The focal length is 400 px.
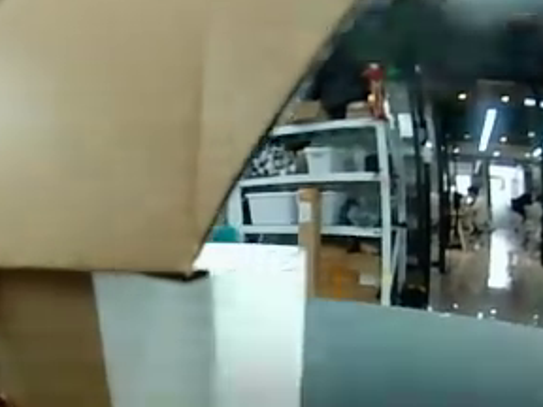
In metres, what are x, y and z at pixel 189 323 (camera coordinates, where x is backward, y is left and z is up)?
(-0.072, 0.016, -0.023)

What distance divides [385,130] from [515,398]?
238.9 cm

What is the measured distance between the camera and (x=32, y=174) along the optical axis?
0.09m

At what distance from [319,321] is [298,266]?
0.41m

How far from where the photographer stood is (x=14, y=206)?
9.6 centimetres

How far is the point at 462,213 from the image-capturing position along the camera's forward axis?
474.3 centimetres

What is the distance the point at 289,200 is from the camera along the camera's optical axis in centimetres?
286.0

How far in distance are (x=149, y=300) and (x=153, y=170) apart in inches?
1.12

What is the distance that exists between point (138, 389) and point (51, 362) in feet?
0.30

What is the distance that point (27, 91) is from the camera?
10.3 cm

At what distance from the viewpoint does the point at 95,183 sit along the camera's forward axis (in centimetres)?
8.2

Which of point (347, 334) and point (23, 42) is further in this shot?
point (347, 334)

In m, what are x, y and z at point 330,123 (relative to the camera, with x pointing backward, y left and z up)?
(-2.652, -0.407, 0.559)

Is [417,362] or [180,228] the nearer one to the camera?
[180,228]

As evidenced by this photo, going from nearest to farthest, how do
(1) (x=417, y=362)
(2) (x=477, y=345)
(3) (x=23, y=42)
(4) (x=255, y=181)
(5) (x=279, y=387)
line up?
1. (5) (x=279, y=387)
2. (3) (x=23, y=42)
3. (1) (x=417, y=362)
4. (2) (x=477, y=345)
5. (4) (x=255, y=181)

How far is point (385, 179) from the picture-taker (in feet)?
8.15

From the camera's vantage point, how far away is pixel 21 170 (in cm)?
9.6

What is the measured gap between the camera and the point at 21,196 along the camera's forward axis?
0.09 meters

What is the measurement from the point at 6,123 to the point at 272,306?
101mm

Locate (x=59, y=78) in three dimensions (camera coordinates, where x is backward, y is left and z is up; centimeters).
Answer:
(-9.5, 5.5, 3.9)

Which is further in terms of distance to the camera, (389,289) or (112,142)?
(389,289)

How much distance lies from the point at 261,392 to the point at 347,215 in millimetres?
2700

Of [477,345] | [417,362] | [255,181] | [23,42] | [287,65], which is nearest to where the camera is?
[287,65]
